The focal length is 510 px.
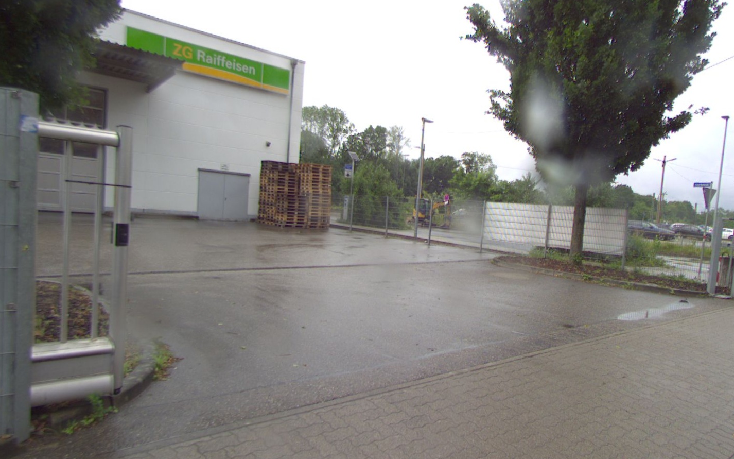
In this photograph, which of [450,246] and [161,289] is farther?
[450,246]

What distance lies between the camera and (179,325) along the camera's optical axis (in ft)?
17.7

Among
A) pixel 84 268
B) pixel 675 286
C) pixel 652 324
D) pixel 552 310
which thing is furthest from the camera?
pixel 675 286

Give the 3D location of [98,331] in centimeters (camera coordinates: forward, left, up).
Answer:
(457, 233, -86)

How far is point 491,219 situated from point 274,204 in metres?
10.7

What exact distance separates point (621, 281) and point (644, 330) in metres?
5.25

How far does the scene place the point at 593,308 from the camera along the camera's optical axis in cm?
789

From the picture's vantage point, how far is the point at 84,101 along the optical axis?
19.7ft

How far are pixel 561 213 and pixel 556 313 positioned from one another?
8.60 metres

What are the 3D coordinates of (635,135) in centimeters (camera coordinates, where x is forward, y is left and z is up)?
(1400, -754, 253)

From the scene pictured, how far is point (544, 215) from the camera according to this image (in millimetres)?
15544

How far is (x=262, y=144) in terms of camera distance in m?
25.8

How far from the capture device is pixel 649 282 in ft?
36.8

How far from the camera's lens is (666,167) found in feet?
175

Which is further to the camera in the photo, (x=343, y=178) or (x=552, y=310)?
(x=343, y=178)

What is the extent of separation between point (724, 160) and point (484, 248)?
934 inches

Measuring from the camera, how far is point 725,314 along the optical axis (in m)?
8.22

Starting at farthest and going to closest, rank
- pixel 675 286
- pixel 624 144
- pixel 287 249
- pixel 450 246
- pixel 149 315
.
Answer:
pixel 450 246
pixel 287 249
pixel 624 144
pixel 675 286
pixel 149 315

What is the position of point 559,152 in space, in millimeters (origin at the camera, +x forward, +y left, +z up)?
(12942, -4946, 1905)

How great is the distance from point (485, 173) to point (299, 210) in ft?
78.9

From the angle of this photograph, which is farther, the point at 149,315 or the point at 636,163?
the point at 636,163

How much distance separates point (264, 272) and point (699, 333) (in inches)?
287

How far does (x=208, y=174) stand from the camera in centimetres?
2422
